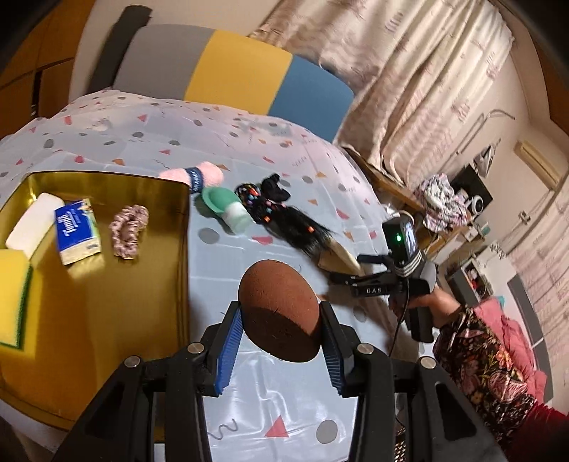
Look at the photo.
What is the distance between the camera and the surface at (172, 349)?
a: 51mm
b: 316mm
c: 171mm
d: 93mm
c
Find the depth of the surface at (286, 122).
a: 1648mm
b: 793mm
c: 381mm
b
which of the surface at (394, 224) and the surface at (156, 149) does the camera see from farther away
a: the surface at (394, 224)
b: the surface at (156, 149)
b
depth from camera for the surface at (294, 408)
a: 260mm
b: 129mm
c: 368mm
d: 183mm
d
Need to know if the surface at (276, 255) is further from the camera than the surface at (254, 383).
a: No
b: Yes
b
